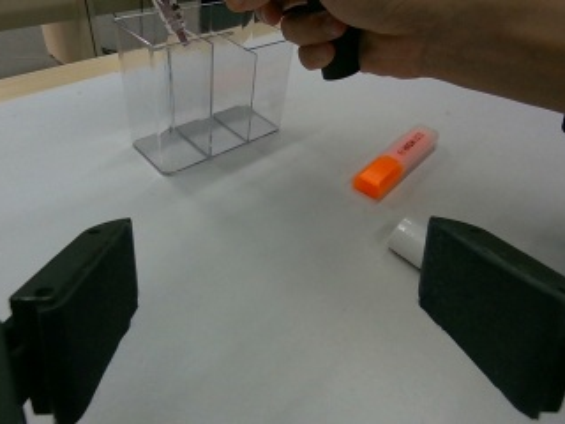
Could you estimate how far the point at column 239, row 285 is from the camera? 23.3 cm
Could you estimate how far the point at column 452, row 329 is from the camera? 9.1 cm
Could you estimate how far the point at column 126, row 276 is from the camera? 8.6 cm
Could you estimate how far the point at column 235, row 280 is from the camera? 23.6 cm
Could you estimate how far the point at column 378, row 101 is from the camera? 44.6 cm
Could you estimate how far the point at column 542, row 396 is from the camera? 7.2 cm
